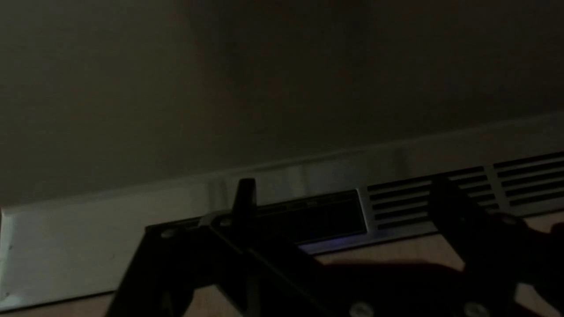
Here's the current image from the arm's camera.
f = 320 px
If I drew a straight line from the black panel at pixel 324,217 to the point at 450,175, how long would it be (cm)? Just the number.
9.2
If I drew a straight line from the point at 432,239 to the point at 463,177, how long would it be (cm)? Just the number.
4.8
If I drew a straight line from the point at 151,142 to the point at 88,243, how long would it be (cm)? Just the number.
8.8
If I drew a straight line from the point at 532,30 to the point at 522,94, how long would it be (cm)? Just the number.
5.3
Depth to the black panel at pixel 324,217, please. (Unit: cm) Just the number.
21.6
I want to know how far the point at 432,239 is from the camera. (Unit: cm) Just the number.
21.2
